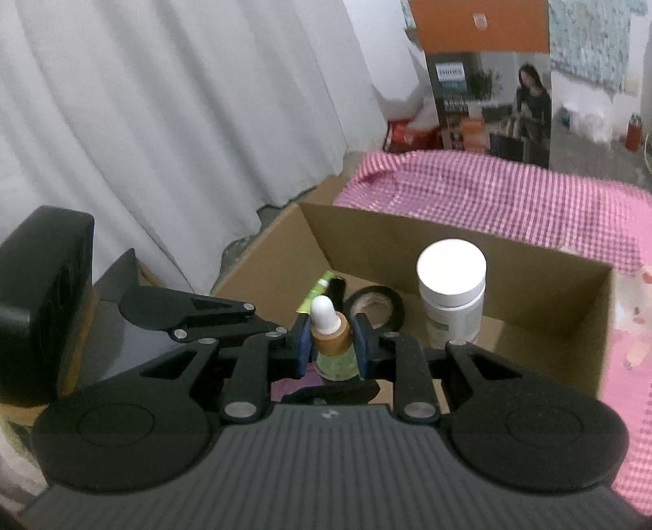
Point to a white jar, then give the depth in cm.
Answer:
(451, 298), 20.4 cm

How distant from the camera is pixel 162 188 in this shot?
97.8 centimetres

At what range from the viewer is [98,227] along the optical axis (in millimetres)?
833

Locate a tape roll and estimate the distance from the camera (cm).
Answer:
[377,306], 33.7 cm

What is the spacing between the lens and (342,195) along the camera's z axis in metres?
0.508

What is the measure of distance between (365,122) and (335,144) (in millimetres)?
184

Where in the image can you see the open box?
(530,294)

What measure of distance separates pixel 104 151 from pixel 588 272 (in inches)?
46.34

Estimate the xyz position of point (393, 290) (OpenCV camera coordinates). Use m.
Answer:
(0.070, 0.042, 0.333)

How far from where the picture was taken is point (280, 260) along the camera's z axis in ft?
1.084

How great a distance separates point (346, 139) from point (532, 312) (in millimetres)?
1454

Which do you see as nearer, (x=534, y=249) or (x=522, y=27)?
(x=534, y=249)

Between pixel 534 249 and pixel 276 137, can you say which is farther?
pixel 276 137

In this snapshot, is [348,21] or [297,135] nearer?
[348,21]

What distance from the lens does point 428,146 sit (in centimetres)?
124.3

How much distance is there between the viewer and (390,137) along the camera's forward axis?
4.420ft

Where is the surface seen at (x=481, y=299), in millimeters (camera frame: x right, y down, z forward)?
(116, 35, 214)

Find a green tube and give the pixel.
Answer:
(320,292)

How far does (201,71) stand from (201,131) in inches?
9.44

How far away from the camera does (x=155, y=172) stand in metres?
0.945

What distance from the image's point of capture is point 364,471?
41mm
